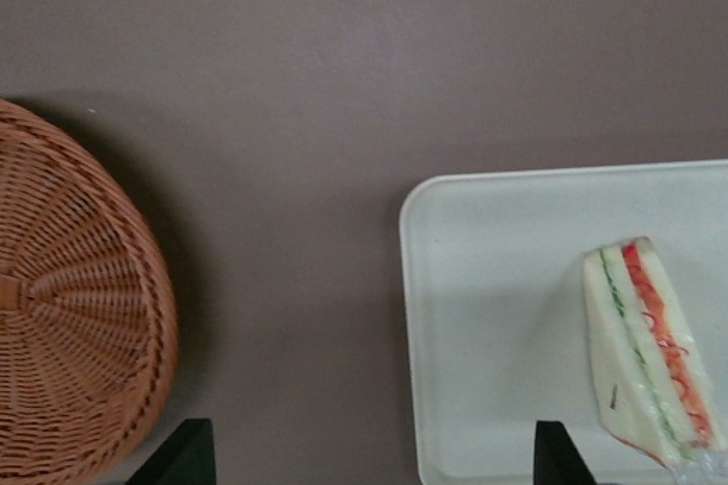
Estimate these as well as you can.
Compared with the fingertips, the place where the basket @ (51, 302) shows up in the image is higher.
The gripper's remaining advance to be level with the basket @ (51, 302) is 238 millimetres.
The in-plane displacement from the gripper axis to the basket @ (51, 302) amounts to 259 millimetres to the left and 24 millimetres down.
